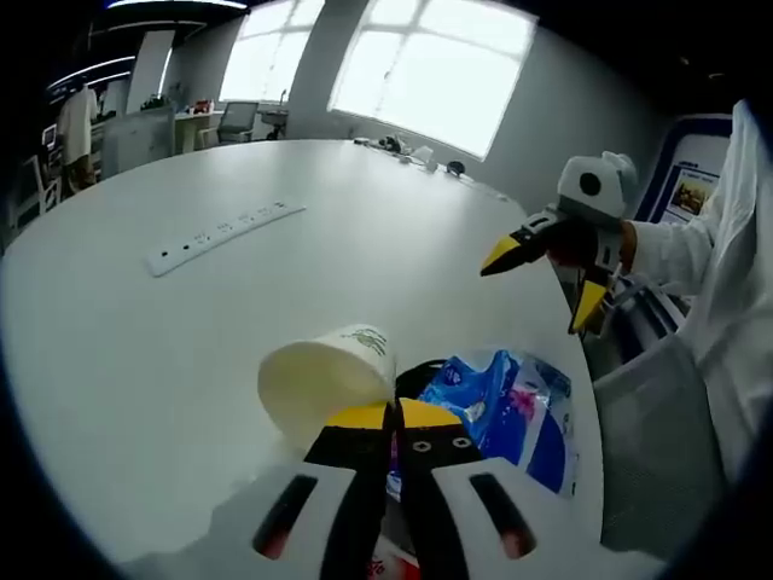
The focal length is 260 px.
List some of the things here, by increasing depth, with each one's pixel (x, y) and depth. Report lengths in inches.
1. blue plastic package: [517, 409]; 6.4 in
2. black round object: [590, 183]; 6.9 in
3. black round object: [411, 383]; 8.3 in
4. gray office chair: [236, 125]; 76.3 in

